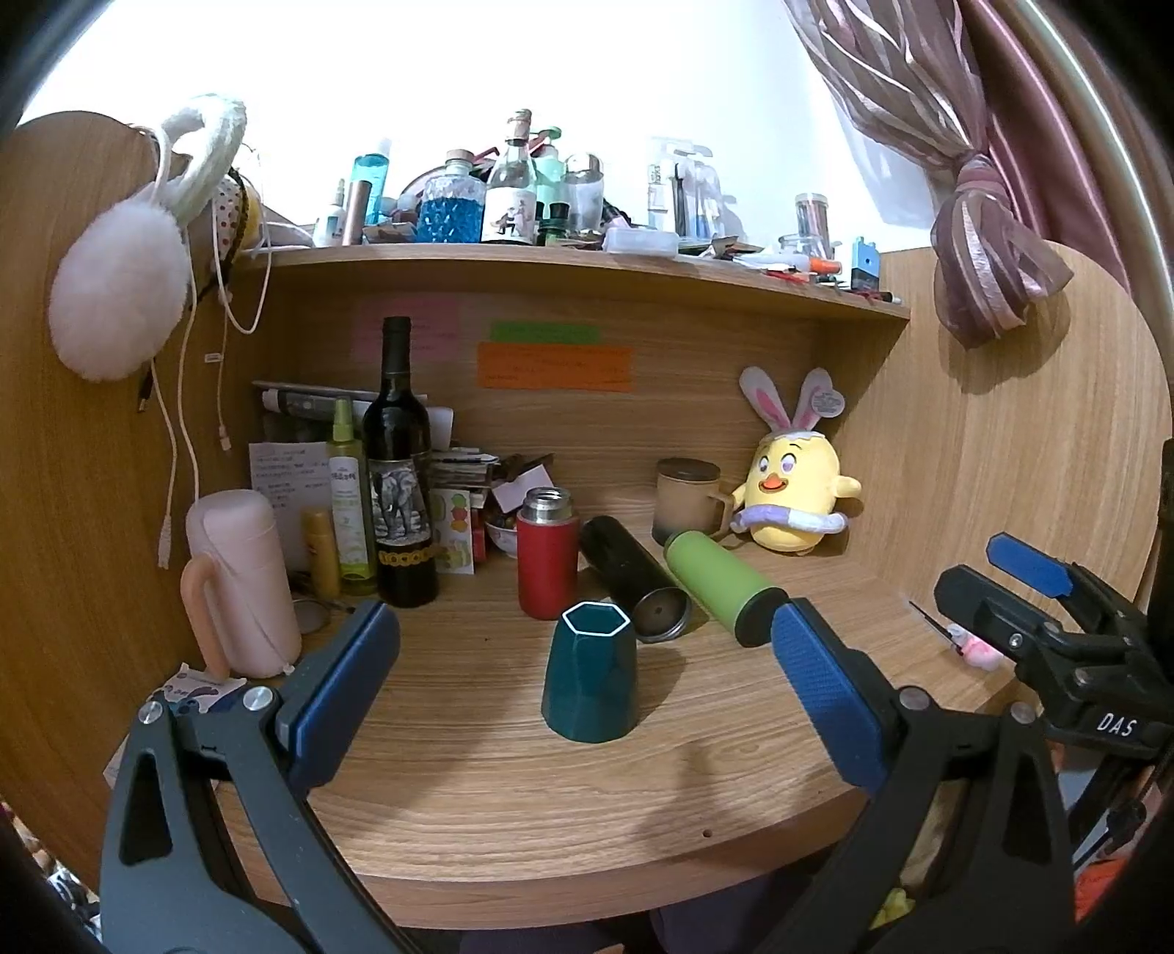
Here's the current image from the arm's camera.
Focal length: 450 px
[request] The red flask less wide than 2 centimetres?
[reply] no
[request] How far is the red flask from where the picture was taken, in cm? Digits only.
[reply] 41.7
[request] What's the distance to the yellow plush chick from the camera position, in cm? Digits only.
[reply] 57.3
